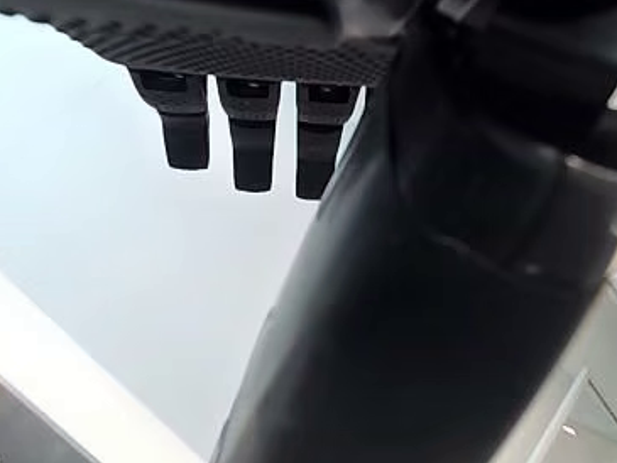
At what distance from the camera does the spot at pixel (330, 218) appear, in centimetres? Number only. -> 7.0
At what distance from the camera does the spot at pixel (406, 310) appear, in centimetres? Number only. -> 6.1
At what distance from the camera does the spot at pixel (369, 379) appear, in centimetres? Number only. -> 6.5
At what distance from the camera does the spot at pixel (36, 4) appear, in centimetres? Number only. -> 6.3
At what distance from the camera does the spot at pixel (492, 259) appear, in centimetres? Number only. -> 5.6
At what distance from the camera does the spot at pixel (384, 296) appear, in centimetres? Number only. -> 6.2
